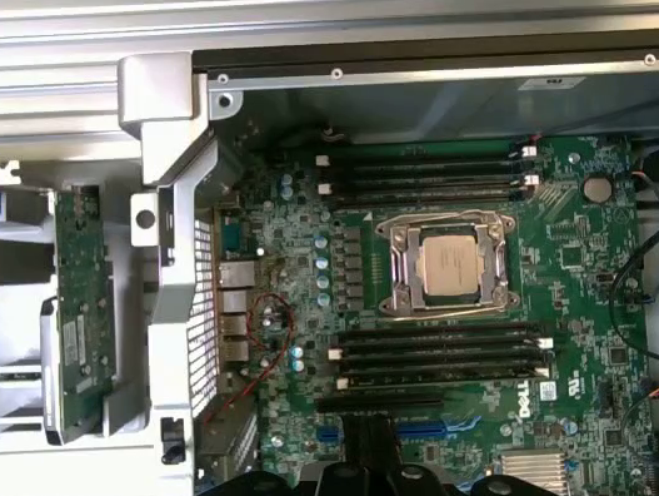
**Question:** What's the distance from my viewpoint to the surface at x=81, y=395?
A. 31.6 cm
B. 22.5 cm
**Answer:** A

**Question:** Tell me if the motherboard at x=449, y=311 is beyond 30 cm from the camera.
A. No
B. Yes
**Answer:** B

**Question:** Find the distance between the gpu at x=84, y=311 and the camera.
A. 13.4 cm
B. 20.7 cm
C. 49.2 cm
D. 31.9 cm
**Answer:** D

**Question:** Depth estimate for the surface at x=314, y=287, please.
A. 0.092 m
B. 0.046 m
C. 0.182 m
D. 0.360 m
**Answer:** D

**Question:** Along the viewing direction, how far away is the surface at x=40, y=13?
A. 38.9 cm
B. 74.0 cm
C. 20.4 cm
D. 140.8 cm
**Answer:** A

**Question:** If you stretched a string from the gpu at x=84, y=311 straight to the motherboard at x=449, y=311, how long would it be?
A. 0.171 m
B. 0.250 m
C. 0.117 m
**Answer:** B

